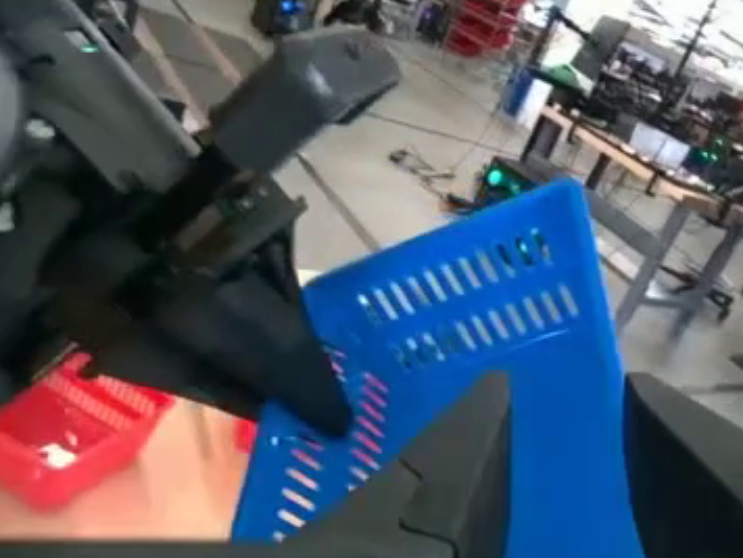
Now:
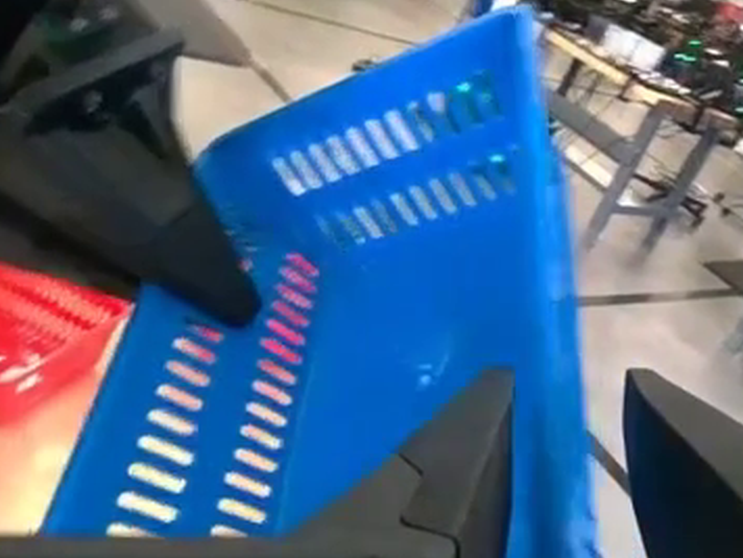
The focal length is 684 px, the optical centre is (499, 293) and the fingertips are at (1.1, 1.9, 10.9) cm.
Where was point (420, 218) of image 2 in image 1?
[479, 343]
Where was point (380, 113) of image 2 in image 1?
[453, 259]
